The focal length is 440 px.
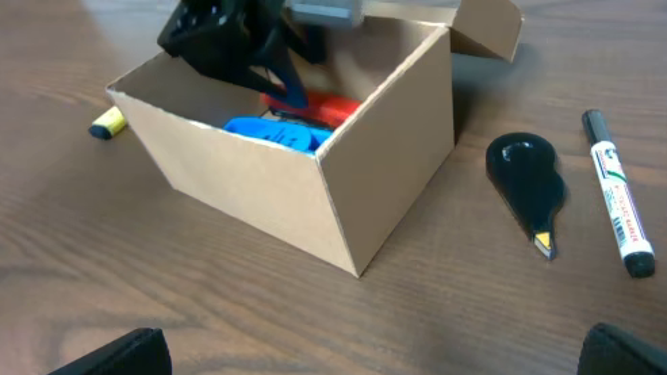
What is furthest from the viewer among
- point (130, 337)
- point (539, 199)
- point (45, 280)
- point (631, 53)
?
point (631, 53)

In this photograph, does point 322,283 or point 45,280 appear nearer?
point 322,283

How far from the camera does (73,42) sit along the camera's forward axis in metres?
0.696

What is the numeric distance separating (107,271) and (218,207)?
8.9 centimetres

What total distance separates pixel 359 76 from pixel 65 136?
33.8cm

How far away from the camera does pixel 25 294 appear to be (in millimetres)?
331

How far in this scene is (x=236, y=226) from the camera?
0.328m

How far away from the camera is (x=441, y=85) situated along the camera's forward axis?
28.4 centimetres

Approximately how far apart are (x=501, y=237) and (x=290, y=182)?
0.135m

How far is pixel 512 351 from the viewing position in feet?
0.709

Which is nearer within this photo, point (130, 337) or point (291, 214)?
point (130, 337)

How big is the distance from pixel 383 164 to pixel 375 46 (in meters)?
0.109

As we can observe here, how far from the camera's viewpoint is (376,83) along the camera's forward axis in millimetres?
339

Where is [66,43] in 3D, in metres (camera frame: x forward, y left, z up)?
(0.697, 0.400, 0.216)

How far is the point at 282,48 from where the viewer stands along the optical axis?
0.277 meters

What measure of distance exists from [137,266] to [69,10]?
704mm

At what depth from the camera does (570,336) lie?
0.700 ft

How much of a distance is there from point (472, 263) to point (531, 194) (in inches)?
2.30

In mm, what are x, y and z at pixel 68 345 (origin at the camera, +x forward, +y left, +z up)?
(288, 167, -101)

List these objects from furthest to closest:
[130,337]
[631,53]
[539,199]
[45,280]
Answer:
[631,53] → [45,280] → [539,199] → [130,337]

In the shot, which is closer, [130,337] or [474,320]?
[130,337]

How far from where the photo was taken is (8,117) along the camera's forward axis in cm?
55.4

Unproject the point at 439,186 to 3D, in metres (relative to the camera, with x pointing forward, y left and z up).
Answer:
(0.309, -0.076, 0.001)
